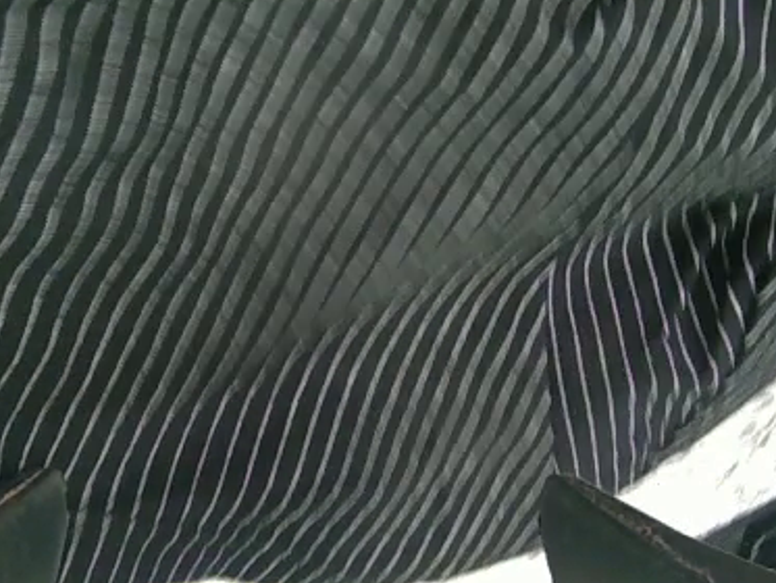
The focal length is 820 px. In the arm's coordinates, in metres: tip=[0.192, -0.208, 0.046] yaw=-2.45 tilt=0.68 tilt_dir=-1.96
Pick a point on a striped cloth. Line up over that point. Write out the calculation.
Striped cloth: pixel (283, 240)
Spot straight below the gripper: (236, 432)
Error right in the picture: about 0.011 m
Error up in the picture: about 0.039 m
Picture right, in the arm's axes = (cos(yaw), sin(yaw)) = (cos(-2.45), sin(-2.45)) = (-0.770, -0.638)
Picture up, in the arm's axes = (-sin(yaw), cos(yaw)) = (0.638, -0.770)
Move = error right * picture right + error up * picture up = 0.011 * (-0.770, -0.638) + 0.039 * (0.638, -0.770) = (0.016, -0.037) m
Goal = tip + move = (0.192, -0.208) + (0.016, -0.037) = (0.208, -0.245) m
Distance to move = sqrt(0.016^2 + (-0.037)^2) = 0.040 m
Lined up to begin with (within 0.02 m)? 0.040 >= 0.02, so no
